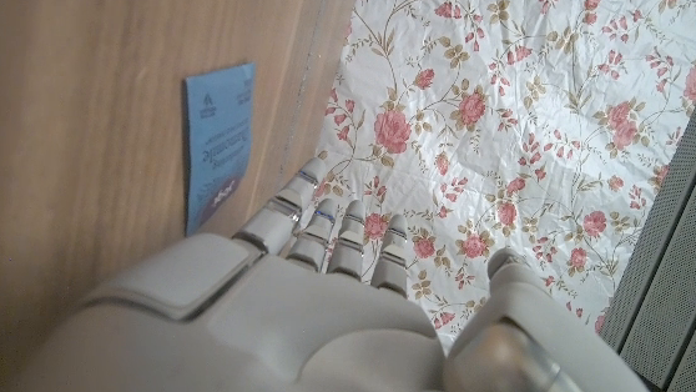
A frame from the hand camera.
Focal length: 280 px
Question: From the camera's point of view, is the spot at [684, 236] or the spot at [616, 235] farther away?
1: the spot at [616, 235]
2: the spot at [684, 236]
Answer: 2: the spot at [684, 236]

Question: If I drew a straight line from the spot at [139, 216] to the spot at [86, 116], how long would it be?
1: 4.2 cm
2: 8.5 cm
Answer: 1: 4.2 cm

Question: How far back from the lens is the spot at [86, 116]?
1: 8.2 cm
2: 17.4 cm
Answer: 1: 8.2 cm

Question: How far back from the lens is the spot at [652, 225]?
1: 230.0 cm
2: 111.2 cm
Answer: 2: 111.2 cm

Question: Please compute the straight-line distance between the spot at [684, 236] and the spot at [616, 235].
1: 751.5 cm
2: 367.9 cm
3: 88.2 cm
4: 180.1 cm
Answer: 3: 88.2 cm

